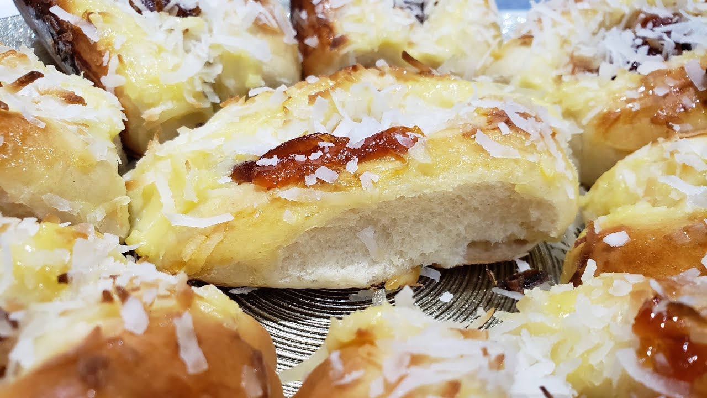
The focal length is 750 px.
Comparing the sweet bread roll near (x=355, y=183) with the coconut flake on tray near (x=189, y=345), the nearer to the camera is the coconut flake on tray.
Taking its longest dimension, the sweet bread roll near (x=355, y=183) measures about 3.8 inches.
